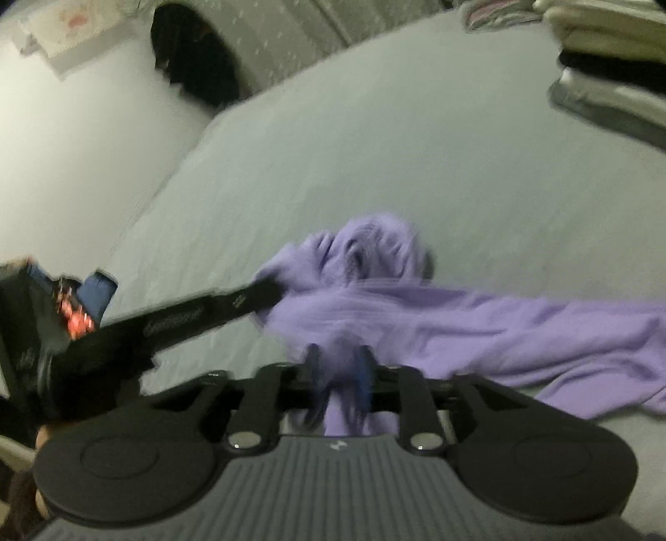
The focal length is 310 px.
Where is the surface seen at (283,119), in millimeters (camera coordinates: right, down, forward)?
(-146, -440, 776)

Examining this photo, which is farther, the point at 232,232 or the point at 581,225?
the point at 232,232

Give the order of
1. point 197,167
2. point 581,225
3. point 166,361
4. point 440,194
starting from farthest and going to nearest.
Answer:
point 197,167 → point 166,361 → point 440,194 → point 581,225

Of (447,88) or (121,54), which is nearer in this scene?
(447,88)

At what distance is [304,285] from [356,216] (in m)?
0.16

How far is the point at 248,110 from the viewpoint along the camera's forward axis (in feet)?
4.15

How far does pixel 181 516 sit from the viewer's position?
35 millimetres

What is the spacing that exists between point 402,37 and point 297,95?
451mm

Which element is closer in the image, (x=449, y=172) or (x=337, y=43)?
(x=449, y=172)

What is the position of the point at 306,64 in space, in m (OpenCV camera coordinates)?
(-0.234, -1.683, 2.026)

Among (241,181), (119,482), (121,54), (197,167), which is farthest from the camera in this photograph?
(121,54)

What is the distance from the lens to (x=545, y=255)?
0.18 metres

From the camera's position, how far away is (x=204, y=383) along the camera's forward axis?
0.08m

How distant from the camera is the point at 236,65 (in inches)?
82.05

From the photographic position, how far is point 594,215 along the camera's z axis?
175 millimetres

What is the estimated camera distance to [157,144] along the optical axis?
190.4 centimetres

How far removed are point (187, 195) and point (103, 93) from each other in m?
1.81

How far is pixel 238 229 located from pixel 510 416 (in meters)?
0.46

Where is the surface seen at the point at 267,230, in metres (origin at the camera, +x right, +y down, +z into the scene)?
(-0.092, -0.064, 0.409)

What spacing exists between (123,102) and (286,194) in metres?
2.26

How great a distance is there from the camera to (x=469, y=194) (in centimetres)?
25.8

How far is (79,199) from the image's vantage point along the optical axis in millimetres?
1428
